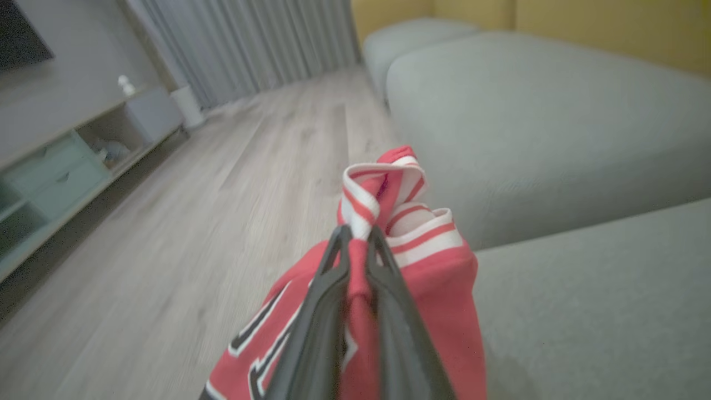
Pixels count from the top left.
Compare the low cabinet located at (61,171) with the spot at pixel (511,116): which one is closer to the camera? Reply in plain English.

I'd say the spot at pixel (511,116).

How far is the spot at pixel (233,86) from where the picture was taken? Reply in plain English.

About 3.26 m from the camera.

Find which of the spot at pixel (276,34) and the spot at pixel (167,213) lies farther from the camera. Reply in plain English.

It would be the spot at pixel (276,34).

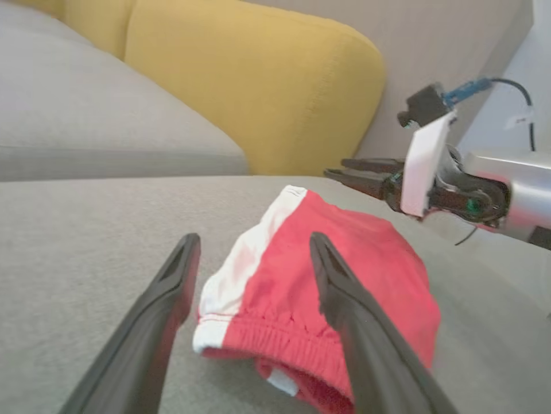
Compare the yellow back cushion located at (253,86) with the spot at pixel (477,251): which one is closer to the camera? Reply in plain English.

I'd say the yellow back cushion located at (253,86).

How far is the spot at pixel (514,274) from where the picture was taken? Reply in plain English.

About 0.88 m from the camera.

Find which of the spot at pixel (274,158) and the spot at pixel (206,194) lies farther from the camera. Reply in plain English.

It would be the spot at pixel (274,158).

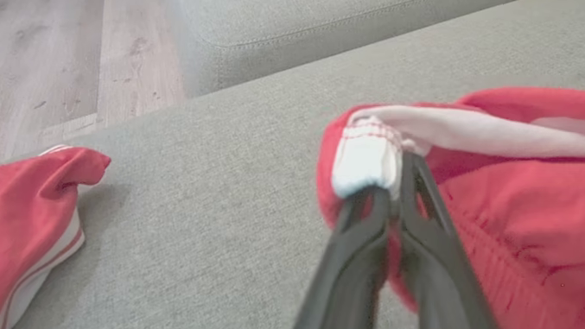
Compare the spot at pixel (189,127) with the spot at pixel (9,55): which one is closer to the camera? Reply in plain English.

I'd say the spot at pixel (189,127).

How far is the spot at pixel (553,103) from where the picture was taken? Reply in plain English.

About 0.13 m from the camera.

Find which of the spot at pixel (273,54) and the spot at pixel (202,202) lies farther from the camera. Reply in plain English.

It would be the spot at pixel (273,54).

